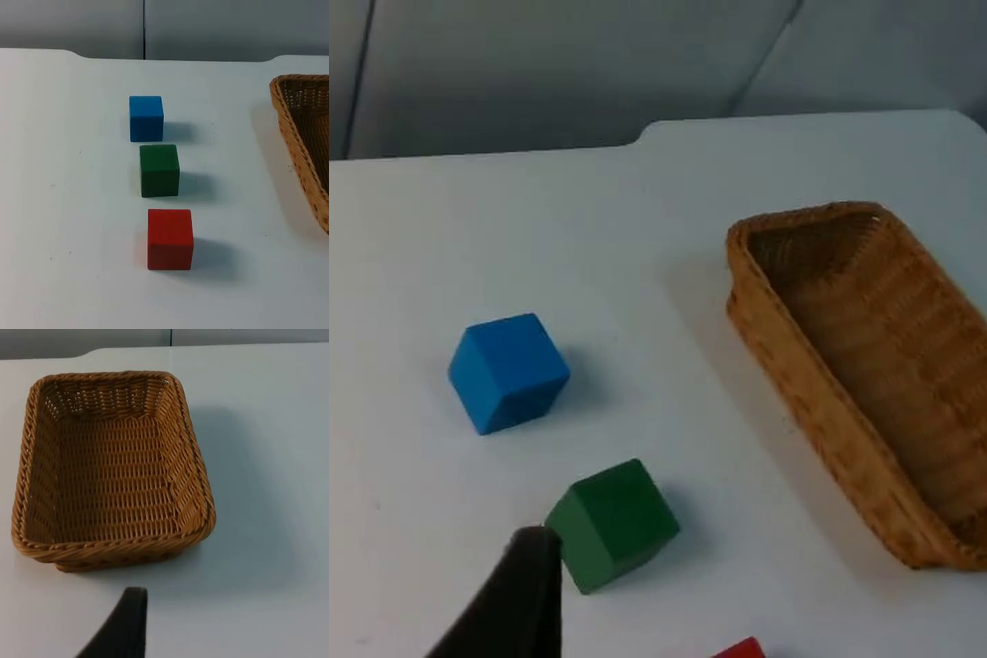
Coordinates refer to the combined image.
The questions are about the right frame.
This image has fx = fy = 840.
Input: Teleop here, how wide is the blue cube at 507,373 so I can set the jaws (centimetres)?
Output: 6.9 centimeters
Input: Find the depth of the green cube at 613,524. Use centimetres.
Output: 46.0 centimeters
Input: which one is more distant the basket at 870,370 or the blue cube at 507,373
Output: the basket
